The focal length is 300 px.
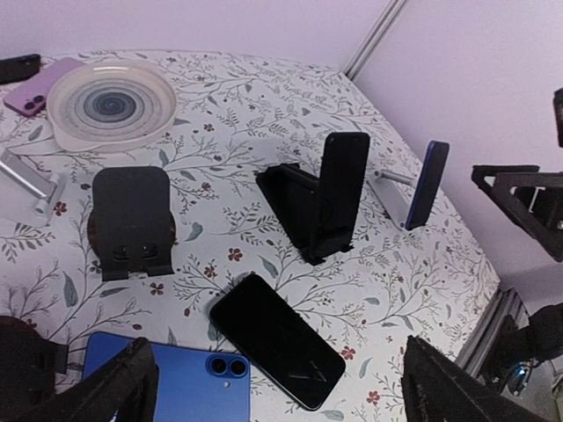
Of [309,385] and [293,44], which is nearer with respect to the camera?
[309,385]

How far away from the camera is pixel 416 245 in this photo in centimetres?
46.5

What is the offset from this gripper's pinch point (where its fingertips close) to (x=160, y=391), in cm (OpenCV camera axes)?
(-9.8, 10.2, 11.0)

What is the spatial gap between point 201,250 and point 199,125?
0.20m

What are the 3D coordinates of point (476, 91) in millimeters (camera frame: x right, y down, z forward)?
(453, -263, 551)

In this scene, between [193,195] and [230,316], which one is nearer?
[230,316]

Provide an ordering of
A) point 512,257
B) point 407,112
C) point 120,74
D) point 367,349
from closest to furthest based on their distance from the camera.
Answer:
point 367,349 → point 120,74 → point 512,257 → point 407,112

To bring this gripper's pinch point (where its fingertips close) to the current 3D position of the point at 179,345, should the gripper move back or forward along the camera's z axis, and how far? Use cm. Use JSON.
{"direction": "forward", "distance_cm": 14.6}

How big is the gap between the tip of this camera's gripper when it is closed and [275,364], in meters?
0.19

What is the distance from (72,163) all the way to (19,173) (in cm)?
8.5

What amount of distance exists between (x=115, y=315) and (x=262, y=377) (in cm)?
14.7

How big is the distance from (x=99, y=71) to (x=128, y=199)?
281 millimetres

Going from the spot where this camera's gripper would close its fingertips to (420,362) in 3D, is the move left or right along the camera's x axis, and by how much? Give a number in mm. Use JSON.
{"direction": "right", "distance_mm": 44}

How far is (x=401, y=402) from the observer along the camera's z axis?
0.29 m

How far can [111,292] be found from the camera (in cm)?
23.8

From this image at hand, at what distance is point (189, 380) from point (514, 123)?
2.394 feet

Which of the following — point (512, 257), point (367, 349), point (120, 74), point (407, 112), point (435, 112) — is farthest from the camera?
point (407, 112)

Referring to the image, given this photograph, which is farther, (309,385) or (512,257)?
(512,257)

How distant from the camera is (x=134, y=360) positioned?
0.253 ft

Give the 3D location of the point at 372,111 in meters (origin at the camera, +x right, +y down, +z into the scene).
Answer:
(0.236, -0.240, 0.705)

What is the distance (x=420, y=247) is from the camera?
46.9cm

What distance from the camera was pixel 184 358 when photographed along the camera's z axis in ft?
0.75

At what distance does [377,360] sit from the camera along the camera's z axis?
311 mm

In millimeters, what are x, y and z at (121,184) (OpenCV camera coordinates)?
(-129, -18, 223)

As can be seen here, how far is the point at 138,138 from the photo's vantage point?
320 mm

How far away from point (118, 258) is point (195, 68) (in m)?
0.40

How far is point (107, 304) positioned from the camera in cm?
23.1
